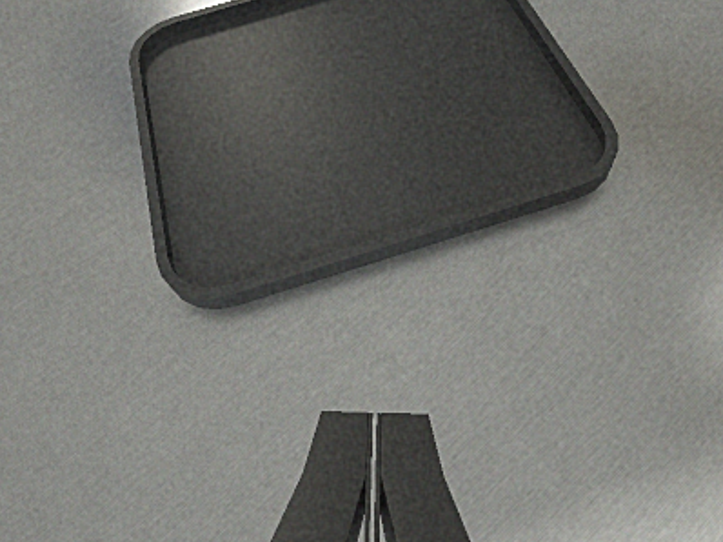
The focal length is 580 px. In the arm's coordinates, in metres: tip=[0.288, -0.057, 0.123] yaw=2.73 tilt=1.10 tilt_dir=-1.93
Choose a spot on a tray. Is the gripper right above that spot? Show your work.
Tray: at (355, 122)
Where the gripper would land, going straight down: (408, 517)
Offset right in the image ≈ -0.030 m
Offset up in the image ≈ 0.221 m
Image right, in the arm's axes = (cos(yaw), sin(yaw)) = (cos(2.73), sin(2.73)) = (-0.916, 0.400)
Image up, in the arm's axes = (-sin(yaw), cos(yaw)) = (-0.400, -0.916)
Move = offset right × image right + offset up × image up = -0.030 × (-0.916, 0.400) + 0.221 × (-0.400, -0.916) = (-0.061, -0.214) m
Goal = tip + move = (0.288, -0.057) + (-0.061, -0.214) = (0.227, -0.271) m
Length of the move = √((-0.061)² + (-0.214)²) = 0.223 m
Lined up (within 0.02 m)? 0.223 ≥ 0.02, so no
